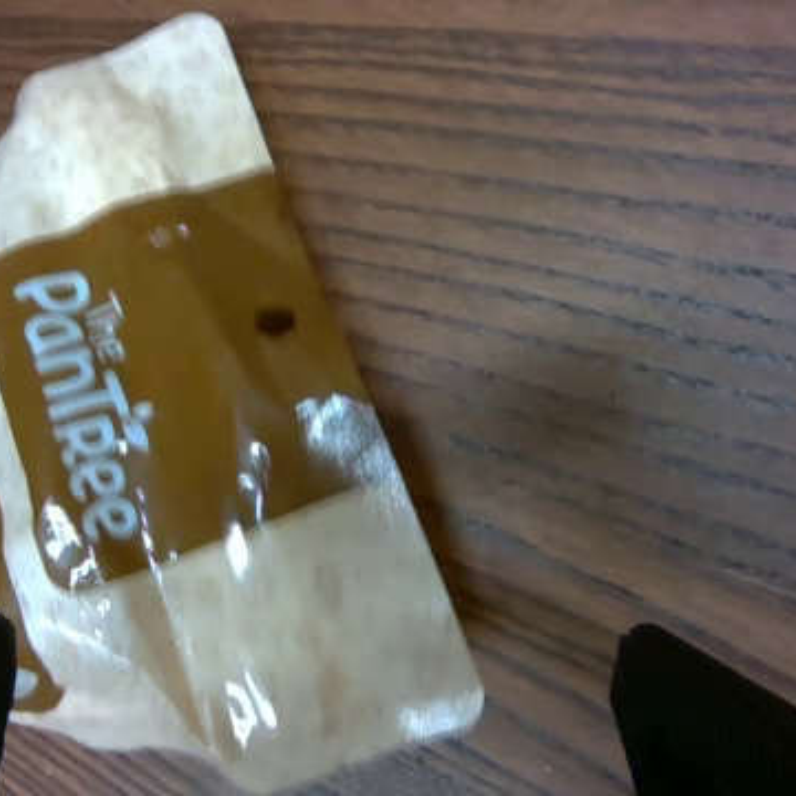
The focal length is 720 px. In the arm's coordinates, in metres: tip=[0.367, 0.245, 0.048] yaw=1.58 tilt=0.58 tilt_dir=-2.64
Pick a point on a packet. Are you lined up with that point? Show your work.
Packet: at (127, 483)
Going straight down, the gripper lands at: (377, 603)
Offset right in the picture: about -0.044 m
Offset up in the picture: about 0.021 m
Picture right, in the arm's axes = (cos(yaw), sin(yaw)) = (cos(1.58), sin(1.58)) = (-0.009, 1.000)
Picture up, in the arm's axes = (-sin(yaw), cos(yaw)) = (-1.000, -0.009)
Move = offset right * picture right + offset up * picture up = -0.044 * (-0.009, 1.000) + 0.021 * (-1.000, -0.009) = (-0.021, -0.044) m
Target = tip + move = (0.367, 0.245) + (-0.021, -0.044) = (0.346, 0.201) m
Distance to move = sqrt((-0.021)^2 + (-0.044)^2) = 0.049 m
Lined up (within 0.02 m)? 0.049 >= 0.02, so no
